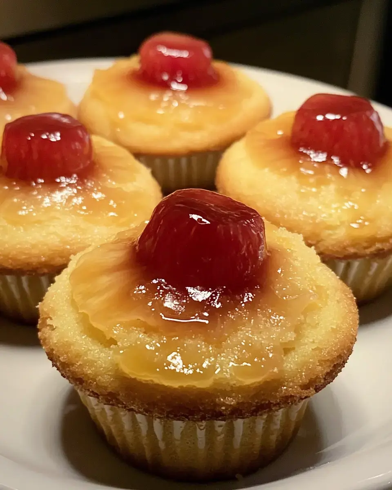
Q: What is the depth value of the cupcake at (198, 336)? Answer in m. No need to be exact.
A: The camera is 0.18 metres from the cupcake at (198, 336).
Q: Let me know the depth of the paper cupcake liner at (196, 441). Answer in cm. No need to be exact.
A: It's roughly 19 centimetres from the lens.
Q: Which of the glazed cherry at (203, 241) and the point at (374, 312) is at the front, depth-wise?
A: The glazed cherry at (203, 241) is nearer the lens.
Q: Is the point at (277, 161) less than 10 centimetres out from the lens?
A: No
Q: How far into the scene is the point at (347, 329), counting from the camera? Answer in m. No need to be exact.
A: Roughly 0.20 metres.
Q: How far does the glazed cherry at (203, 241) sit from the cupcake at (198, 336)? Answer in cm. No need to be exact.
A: Roughly 2 centimetres.
